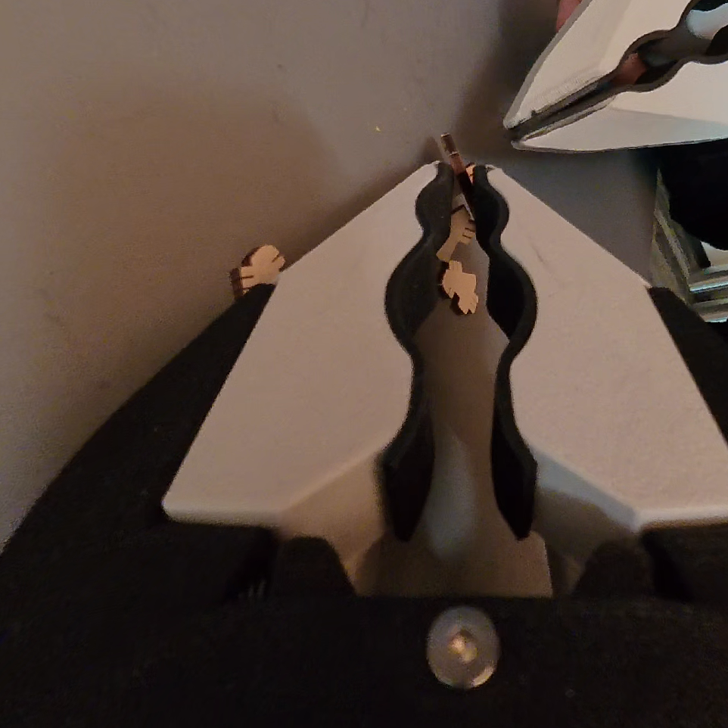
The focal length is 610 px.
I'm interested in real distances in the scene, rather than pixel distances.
The straight-line distance between pixel (414, 178) and pixel (645, 165) is 291mm.
The depth of pixel (645, 165) exceeds that of pixel (685, 139) by 199mm.
The estimated distance from pixel (632, 651) to pixel (516, 428) is 27mm.
The offset in depth of pixel (443, 481) relative to pixel (414, 178) is 46mm.
Pixel (632, 651) has a depth from the camera of 53mm.
